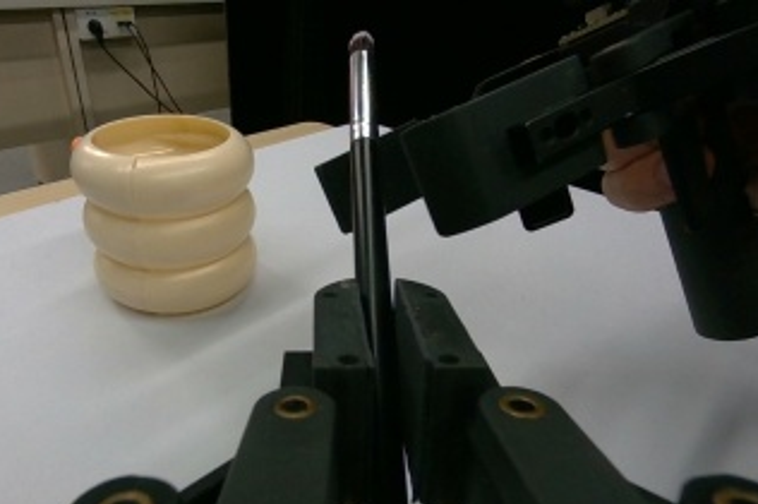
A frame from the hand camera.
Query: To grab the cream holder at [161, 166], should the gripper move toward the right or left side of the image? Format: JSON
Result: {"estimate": "left"}
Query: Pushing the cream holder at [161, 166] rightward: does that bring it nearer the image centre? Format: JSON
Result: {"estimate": "yes"}
